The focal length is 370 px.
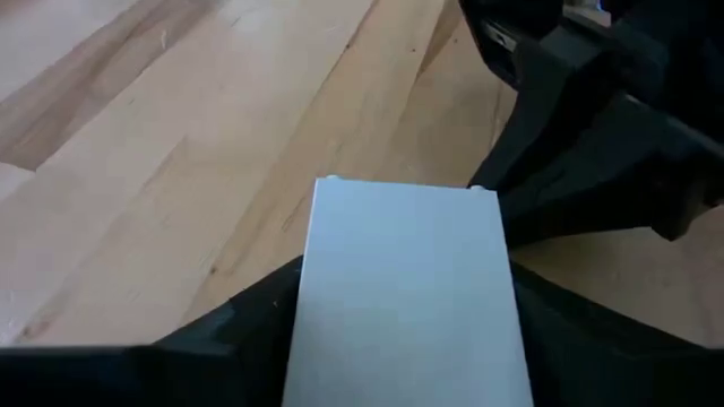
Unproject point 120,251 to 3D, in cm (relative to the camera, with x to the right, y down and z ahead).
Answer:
(-9.3, 1.7, 13.7)

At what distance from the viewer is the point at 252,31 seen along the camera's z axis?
0.217 m

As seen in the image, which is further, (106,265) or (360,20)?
(360,20)

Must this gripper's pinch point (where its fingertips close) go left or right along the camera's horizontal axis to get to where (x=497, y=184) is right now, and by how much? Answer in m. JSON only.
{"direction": "right", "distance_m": 0.042}

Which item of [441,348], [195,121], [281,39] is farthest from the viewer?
[281,39]

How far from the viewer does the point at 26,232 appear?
0.139m

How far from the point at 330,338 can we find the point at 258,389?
2.2cm

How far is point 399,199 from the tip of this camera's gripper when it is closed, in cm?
2.1

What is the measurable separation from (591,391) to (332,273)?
5.9cm

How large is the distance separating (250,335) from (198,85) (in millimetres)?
167

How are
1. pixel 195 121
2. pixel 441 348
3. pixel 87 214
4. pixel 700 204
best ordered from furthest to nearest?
1. pixel 195 121
2. pixel 87 214
3. pixel 700 204
4. pixel 441 348

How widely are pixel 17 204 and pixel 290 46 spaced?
14.8cm

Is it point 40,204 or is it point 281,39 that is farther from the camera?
point 281,39

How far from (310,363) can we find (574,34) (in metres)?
0.146

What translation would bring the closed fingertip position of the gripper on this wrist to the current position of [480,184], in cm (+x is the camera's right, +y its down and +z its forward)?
(3.6, -2.8, 3.8)

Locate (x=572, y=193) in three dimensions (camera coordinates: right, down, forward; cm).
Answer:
(7.2, -0.4, 12.6)

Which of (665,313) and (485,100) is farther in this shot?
(485,100)

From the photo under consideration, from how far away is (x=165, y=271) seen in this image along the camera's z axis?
13.5cm

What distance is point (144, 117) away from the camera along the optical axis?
17.4 centimetres

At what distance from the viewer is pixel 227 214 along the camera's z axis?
149mm

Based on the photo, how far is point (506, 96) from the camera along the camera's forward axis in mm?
201

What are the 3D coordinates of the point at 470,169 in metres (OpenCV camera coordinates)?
(0.049, -0.018, 0.171)

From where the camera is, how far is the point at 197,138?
0.169 m

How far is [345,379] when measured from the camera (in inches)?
3.12

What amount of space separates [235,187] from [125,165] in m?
0.051

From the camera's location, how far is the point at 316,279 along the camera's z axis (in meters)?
0.093

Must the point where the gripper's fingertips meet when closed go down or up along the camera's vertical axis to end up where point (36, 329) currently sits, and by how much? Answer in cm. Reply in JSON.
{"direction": "down", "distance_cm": 2.2}
